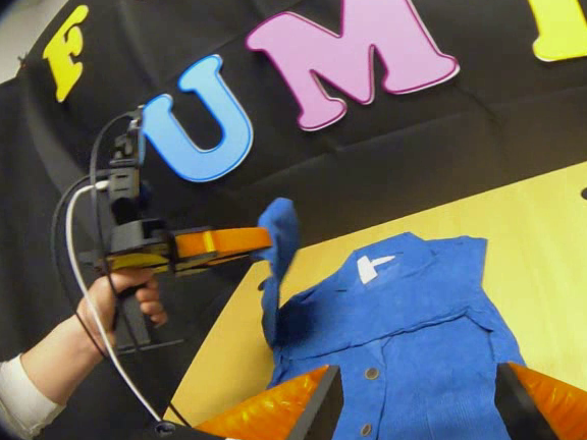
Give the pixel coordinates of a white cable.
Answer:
(88, 301)

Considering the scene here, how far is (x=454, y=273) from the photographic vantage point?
49.4 cm

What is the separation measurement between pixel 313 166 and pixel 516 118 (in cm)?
46.9

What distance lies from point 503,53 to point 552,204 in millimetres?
360

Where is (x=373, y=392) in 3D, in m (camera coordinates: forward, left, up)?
(0.380, -0.091, -0.267)

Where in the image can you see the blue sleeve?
[276,251]

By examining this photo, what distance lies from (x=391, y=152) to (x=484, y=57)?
12.03 inches

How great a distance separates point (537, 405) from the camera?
0.073 meters

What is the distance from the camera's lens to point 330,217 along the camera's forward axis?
858mm

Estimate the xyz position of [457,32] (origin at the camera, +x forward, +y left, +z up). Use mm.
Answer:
(452, -259, 402)

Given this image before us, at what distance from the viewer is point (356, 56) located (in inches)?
21.66

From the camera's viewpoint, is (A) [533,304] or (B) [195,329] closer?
(A) [533,304]

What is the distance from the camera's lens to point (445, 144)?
0.621 meters

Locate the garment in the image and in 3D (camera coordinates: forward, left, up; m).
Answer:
[414,368], at (0.380, -0.150, -0.231)

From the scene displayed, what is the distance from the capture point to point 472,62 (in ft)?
1.576

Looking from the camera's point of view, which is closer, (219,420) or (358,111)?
(219,420)

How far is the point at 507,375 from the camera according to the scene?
10.2cm

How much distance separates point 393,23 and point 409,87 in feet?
0.493

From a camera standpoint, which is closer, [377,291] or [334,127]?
[377,291]

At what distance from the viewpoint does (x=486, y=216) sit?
593mm
